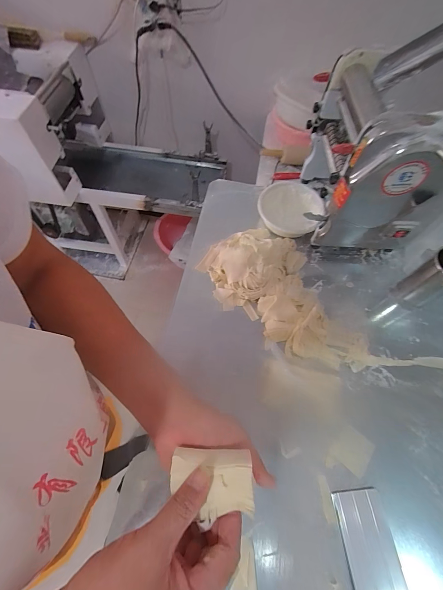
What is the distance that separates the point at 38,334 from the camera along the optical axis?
0.217 m

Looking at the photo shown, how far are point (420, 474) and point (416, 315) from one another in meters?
0.372

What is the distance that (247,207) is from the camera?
92.2 centimetres

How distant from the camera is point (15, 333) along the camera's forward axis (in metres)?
0.196

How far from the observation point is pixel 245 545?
49.3 centimetres

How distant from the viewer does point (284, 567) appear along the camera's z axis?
19.16 inches

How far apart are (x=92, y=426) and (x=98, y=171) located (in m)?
1.399

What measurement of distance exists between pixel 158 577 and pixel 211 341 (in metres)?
0.495

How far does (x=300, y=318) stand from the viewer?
0.667m

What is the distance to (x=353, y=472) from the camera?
1.799 feet

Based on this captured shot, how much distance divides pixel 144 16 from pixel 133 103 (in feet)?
1.219

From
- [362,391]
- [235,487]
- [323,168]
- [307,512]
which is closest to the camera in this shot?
[235,487]

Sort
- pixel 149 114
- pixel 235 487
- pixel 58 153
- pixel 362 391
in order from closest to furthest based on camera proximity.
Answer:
1. pixel 235 487
2. pixel 362 391
3. pixel 58 153
4. pixel 149 114

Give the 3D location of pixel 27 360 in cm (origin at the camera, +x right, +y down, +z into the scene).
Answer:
(-14.6, 5.0, 20.5)

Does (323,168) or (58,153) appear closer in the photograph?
(323,168)

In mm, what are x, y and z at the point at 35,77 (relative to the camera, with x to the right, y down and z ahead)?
(-690, -808, 1008)

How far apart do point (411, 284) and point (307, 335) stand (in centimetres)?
31.6

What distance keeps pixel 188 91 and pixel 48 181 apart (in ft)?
2.164

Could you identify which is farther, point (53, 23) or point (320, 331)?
point (53, 23)

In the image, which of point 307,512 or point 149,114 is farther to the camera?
point 149,114

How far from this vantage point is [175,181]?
1370 millimetres

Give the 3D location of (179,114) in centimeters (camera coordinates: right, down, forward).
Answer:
(-18.9, -81.0, 122.3)

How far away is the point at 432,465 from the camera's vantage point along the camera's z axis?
0.563 metres
